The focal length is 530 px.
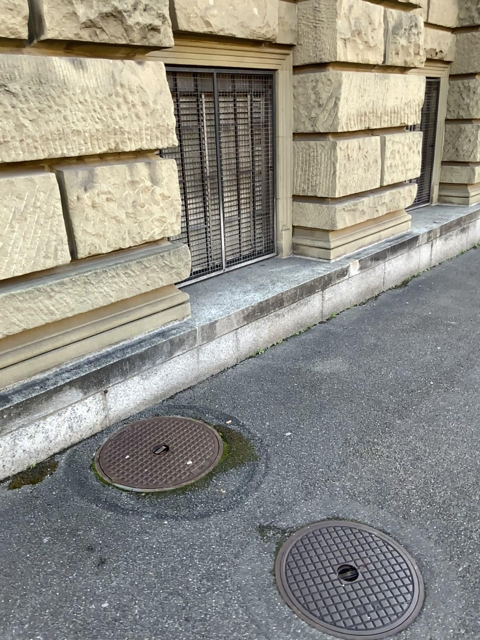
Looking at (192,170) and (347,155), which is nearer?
(192,170)

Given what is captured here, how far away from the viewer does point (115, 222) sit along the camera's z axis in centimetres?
287

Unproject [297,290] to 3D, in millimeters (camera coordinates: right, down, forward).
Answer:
(457, -179, 4121)

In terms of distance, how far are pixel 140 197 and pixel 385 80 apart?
2884 millimetres

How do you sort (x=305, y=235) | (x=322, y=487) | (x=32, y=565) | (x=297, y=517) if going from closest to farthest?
(x=32, y=565)
(x=297, y=517)
(x=322, y=487)
(x=305, y=235)

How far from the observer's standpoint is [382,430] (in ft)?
9.46

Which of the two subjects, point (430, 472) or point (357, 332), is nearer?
point (430, 472)

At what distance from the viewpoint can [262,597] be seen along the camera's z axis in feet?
6.20

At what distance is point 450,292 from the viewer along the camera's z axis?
4980 millimetres

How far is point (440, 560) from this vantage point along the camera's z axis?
2043 millimetres

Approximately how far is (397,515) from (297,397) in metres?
1.07

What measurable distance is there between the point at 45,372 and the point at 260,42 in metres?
2.90

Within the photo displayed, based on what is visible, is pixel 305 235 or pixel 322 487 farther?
pixel 305 235

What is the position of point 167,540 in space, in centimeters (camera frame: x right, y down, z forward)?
(-29, 92, 213)

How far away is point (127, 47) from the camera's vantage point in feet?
8.93

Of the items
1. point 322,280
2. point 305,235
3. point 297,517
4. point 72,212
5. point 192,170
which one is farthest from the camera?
point 305,235

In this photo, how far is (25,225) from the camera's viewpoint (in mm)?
2447

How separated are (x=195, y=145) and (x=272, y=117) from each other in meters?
0.89

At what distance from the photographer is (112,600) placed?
187 cm

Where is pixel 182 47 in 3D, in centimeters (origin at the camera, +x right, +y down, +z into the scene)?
(-37, -172, 343)

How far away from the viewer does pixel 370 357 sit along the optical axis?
12.3 feet

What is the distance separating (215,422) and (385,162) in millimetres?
3239

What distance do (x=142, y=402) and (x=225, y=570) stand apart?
1322mm
